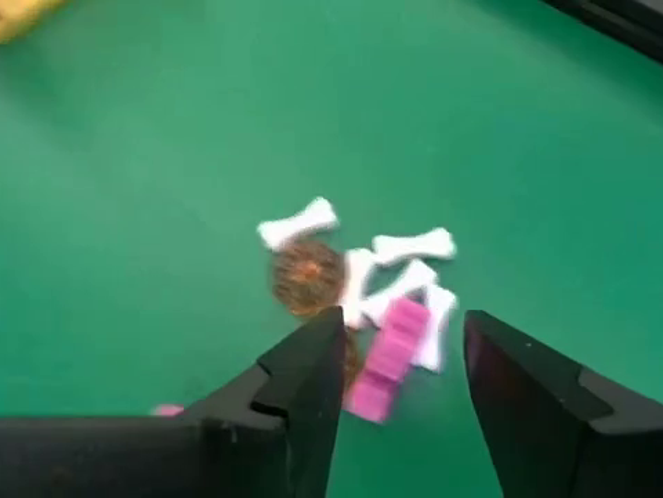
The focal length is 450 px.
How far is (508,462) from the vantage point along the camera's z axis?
7.8 centimetres

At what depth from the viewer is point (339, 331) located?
92mm

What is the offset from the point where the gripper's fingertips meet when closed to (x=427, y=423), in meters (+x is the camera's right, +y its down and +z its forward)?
(0.009, 0.033, 0.022)

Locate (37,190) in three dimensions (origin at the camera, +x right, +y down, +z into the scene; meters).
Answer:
(-0.112, -0.023, 0.180)

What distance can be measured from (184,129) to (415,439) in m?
0.141

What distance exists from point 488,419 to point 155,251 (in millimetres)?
125

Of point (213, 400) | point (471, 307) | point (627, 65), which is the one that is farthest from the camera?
point (627, 65)

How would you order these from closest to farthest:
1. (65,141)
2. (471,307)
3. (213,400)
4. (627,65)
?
1. (213,400)
2. (471,307)
3. (627,65)
4. (65,141)

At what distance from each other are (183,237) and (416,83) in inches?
4.16

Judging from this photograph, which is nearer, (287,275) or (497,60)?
(287,275)

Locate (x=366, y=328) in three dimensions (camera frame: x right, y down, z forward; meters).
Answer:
(0.011, 0.025, 0.141)

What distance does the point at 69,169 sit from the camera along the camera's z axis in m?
0.181

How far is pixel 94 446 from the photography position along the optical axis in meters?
0.035

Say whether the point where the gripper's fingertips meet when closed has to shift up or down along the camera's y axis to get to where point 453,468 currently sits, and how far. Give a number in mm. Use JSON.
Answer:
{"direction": "down", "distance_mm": 44}

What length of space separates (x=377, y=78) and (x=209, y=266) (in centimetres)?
9.7

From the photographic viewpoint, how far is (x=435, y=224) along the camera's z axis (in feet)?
0.498

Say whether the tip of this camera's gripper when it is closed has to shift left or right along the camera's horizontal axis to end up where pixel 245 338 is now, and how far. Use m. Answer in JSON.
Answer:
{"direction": "left", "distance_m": 0.047}

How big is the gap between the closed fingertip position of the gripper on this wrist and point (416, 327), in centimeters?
2.7

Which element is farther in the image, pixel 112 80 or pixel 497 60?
pixel 112 80

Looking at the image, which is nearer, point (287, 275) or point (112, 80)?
point (287, 275)

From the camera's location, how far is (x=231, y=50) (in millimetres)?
193

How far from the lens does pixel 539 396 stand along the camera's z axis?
67mm

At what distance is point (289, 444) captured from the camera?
0.059 m

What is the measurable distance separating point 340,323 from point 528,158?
4.05 inches

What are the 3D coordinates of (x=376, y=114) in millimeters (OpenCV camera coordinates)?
(17, -52, 171)

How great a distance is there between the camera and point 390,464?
5.03 inches
